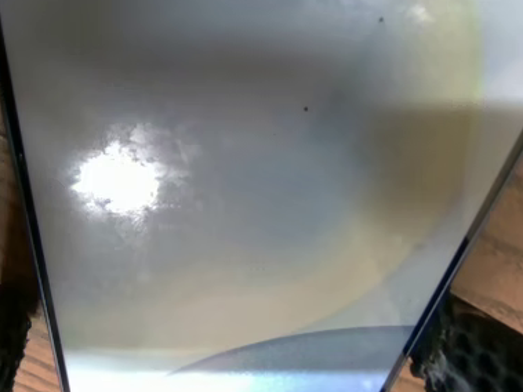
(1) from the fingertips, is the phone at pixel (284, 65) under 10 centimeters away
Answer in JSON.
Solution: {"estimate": true}
